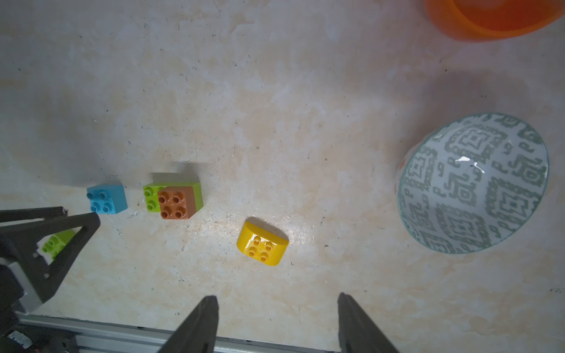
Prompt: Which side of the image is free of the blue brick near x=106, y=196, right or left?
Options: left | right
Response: right

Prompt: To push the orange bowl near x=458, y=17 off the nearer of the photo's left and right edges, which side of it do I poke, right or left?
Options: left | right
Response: left

